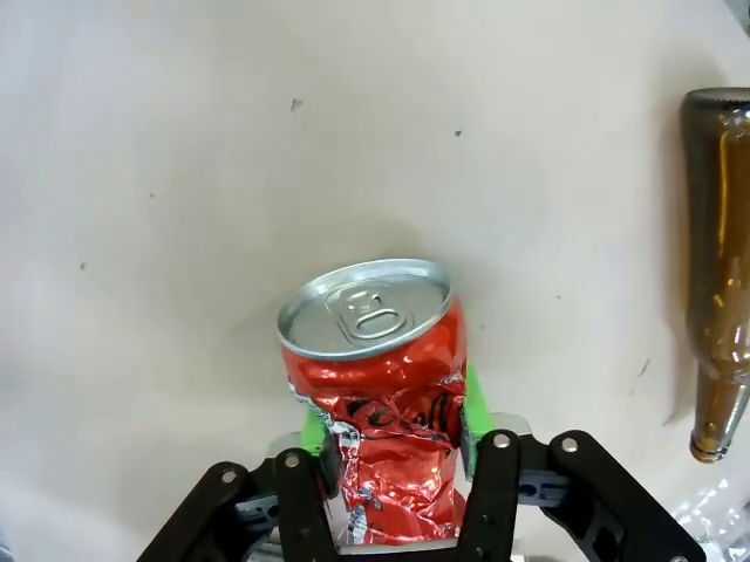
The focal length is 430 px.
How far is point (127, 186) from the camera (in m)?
0.121
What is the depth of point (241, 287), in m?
0.139
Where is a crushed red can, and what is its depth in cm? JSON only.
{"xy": [373, 333], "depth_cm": 11.2}
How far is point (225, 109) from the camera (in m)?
0.116
